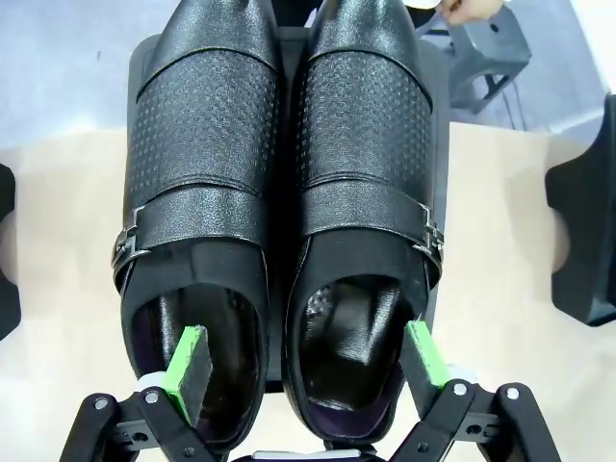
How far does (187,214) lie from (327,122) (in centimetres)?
7.3

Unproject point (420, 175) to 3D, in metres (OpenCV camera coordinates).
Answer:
(0.052, -0.028, 0.155)

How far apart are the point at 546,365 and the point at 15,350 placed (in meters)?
0.614

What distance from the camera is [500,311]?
1.088 ft

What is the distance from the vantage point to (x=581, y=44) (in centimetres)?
138.6

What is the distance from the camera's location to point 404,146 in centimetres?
15.2

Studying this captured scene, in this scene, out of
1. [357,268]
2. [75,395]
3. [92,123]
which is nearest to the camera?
[357,268]

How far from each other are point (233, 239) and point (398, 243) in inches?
2.58

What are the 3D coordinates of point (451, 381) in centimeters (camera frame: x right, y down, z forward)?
(4.5, 4.5, 9.5)

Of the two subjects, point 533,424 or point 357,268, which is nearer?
point 533,424

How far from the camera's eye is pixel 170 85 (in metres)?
0.145

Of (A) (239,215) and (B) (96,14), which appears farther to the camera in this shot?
(B) (96,14)

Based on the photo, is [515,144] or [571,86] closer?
[515,144]

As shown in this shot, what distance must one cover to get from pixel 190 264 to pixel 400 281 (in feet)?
0.273

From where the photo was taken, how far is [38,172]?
0.281 meters

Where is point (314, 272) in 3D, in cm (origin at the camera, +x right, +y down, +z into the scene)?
(0.3, 1.4, 13.4)

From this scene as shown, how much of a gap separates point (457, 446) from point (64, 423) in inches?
17.15

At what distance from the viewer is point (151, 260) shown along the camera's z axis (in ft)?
0.435

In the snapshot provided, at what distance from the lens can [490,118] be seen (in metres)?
1.264

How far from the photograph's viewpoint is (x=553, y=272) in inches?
13.48

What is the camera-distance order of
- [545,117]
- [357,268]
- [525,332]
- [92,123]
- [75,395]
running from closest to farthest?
1. [357,268]
2. [75,395]
3. [525,332]
4. [92,123]
5. [545,117]

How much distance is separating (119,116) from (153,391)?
1181 millimetres

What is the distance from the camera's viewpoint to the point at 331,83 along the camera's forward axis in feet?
0.502
